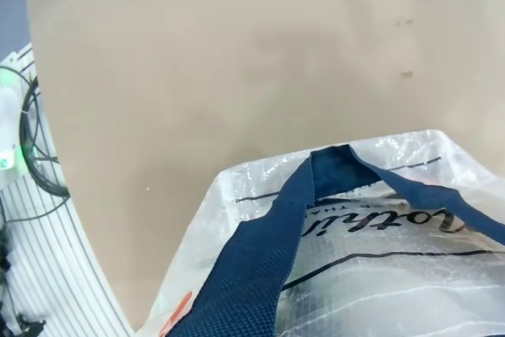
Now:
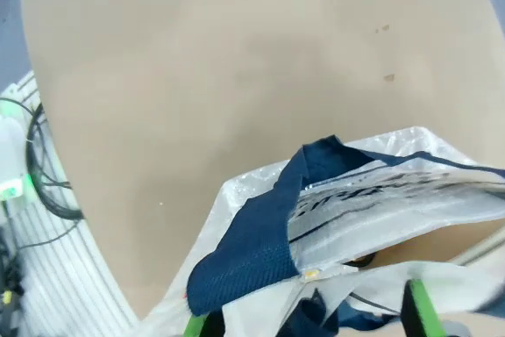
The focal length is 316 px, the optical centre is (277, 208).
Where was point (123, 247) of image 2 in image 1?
[107, 231]
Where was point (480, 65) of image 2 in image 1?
[503, 72]
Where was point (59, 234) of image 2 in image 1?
[47, 211]
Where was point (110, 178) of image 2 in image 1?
[99, 157]
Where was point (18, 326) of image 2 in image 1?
[3, 300]
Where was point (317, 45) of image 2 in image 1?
[332, 31]
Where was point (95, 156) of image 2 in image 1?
[84, 133]
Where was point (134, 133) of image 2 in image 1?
[127, 111]
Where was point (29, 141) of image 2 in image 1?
[24, 112]
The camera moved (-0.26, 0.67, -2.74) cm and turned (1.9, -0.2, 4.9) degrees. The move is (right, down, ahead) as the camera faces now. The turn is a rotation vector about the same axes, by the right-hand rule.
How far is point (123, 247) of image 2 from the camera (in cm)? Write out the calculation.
In image 1: (107, 231)
Lens distortion: too large to triangulate
Depth by eye ≈ 37.1 cm
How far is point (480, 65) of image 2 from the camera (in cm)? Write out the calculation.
In image 1: (503, 72)
Lens distortion: too large to triangulate
Depth by eye ≈ 31.6 cm
